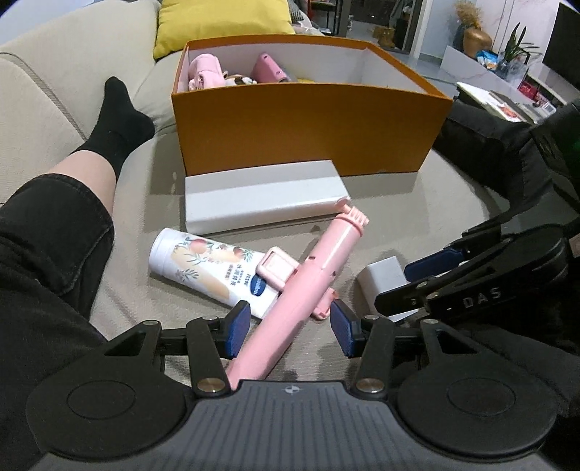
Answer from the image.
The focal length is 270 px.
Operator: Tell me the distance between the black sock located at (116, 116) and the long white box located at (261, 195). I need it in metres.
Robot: Just about 0.308 m.
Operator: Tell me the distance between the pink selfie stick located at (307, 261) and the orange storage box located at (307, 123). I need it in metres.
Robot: Just about 0.126 m.
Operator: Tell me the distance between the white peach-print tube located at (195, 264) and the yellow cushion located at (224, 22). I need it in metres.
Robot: Just about 0.785 m.
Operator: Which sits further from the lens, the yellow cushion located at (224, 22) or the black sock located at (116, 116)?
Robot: I'd go with the yellow cushion.
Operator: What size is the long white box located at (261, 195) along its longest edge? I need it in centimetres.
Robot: around 15.2 cm
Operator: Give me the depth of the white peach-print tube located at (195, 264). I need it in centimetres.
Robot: 20.7 cm.
